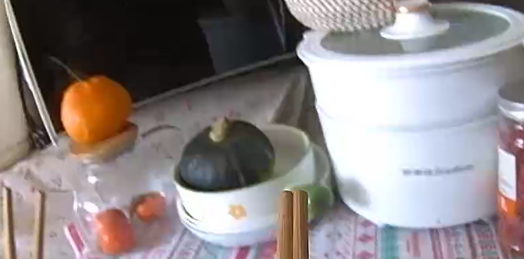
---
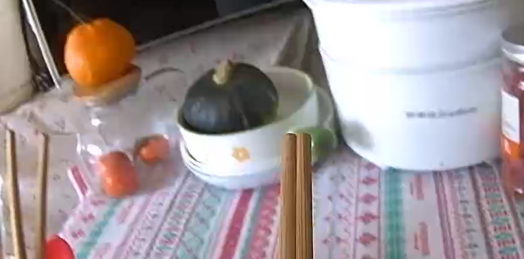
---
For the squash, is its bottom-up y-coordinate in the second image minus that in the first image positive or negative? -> positive
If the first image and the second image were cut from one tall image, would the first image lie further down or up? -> up
